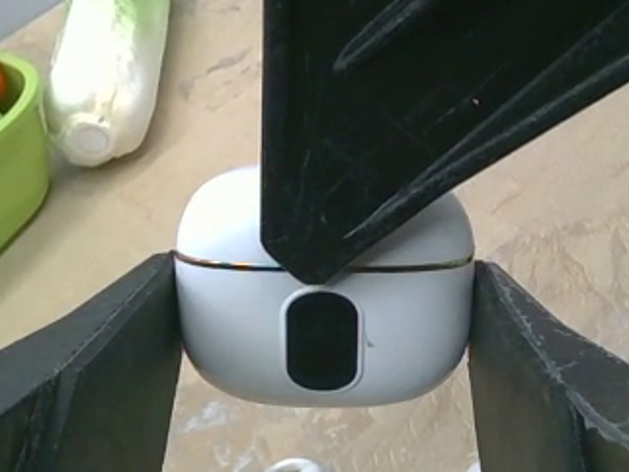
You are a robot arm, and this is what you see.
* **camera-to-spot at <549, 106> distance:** 0.097 metres
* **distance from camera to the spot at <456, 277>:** 0.129 metres
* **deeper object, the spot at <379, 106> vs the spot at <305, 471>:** The spot at <305, 471>
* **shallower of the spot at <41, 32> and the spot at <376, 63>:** The spot at <376, 63>
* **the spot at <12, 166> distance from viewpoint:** 0.458 metres
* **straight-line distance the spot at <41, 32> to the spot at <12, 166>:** 0.305 metres
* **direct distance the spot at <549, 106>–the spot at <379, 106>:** 0.023 metres
